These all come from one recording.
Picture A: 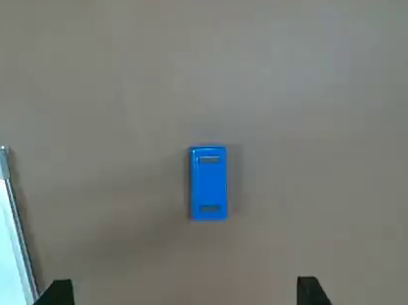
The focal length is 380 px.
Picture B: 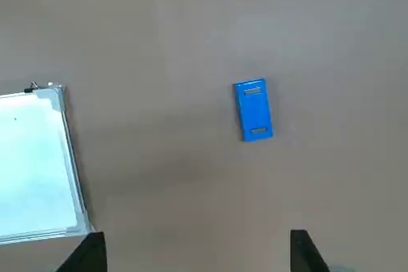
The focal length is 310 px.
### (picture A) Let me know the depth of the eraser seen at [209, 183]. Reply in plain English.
I'd estimate 54.9 cm.

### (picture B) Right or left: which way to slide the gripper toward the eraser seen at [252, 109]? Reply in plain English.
Right.

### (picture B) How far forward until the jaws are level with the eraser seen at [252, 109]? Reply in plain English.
Around 41.5 cm forward.

